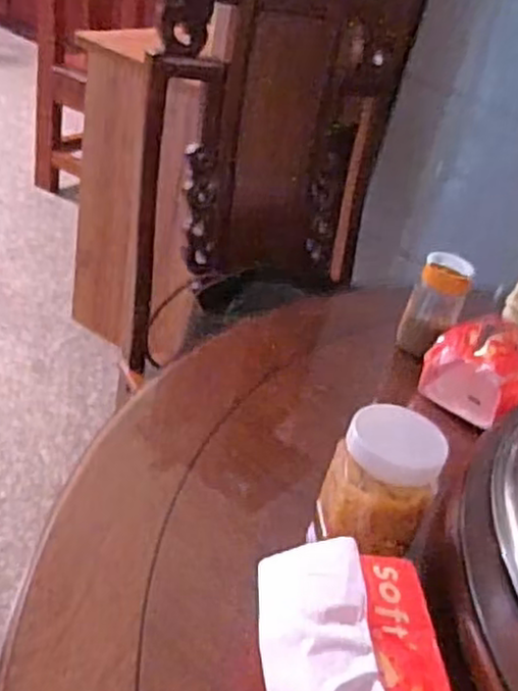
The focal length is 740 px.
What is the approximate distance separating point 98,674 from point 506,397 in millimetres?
455

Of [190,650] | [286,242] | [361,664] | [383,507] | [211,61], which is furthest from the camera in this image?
[286,242]

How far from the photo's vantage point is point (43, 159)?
2.810m

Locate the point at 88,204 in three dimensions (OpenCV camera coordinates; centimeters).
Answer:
(-43.6, -35.3, 197.1)

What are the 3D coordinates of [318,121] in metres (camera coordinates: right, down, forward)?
(0.095, -0.346, 1.209)

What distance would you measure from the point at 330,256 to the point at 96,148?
863 mm

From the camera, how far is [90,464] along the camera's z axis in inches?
22.15

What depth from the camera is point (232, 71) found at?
3.708 ft

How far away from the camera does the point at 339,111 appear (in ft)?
4.033

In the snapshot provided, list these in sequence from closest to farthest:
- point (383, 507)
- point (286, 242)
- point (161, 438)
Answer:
point (383, 507) → point (161, 438) → point (286, 242)

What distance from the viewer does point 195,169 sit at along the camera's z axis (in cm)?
116.3

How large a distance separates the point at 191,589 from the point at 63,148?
2.580 metres

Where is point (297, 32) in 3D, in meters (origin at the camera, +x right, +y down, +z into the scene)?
(0.057, -0.449, 1.132)

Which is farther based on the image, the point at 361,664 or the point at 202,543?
the point at 202,543

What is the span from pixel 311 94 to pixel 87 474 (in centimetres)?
81.7

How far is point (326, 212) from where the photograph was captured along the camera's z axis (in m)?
1.292

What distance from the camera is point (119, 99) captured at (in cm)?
186.0

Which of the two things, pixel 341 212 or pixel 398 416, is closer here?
pixel 398 416

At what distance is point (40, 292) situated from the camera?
2224mm

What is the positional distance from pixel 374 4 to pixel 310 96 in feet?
0.522

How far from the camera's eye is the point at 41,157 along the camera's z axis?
9.214ft

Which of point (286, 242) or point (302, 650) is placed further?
point (286, 242)

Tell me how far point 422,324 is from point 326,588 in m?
0.451
